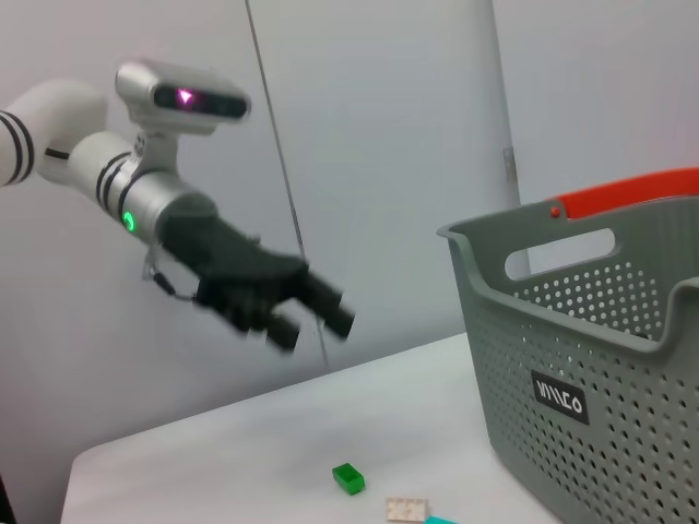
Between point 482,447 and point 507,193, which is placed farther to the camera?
point 507,193

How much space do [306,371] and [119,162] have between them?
420 mm

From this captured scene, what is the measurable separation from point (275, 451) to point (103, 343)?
0.910 ft

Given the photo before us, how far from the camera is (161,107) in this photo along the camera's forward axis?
50.2 centimetres

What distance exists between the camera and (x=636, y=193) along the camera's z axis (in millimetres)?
596

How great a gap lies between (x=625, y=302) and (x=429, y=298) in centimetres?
33.6

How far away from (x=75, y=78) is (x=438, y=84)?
1.430 ft

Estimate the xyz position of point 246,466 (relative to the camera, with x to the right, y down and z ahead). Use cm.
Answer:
(-10.6, 19.7, 64.5)

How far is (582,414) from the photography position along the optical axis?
39.0 centimetres

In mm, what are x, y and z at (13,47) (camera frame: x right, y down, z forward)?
(-376, -238, 734)

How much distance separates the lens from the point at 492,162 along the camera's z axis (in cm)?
89.4

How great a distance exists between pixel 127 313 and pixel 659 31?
25.50 inches

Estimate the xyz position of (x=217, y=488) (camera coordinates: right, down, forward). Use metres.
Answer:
(-0.127, 0.207, 0.614)

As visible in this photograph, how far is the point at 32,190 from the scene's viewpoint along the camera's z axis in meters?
0.759

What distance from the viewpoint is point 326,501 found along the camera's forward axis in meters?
0.556

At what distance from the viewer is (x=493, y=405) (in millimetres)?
524

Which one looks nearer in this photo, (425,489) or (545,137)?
(425,489)

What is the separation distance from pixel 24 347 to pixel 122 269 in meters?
0.141

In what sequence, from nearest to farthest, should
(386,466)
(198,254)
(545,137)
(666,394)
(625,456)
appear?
1. (666,394)
2. (625,456)
3. (198,254)
4. (386,466)
5. (545,137)

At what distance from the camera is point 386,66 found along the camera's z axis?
83.9 centimetres

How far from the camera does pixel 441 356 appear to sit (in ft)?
2.708

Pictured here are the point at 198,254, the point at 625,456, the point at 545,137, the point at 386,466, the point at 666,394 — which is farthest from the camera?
the point at 545,137
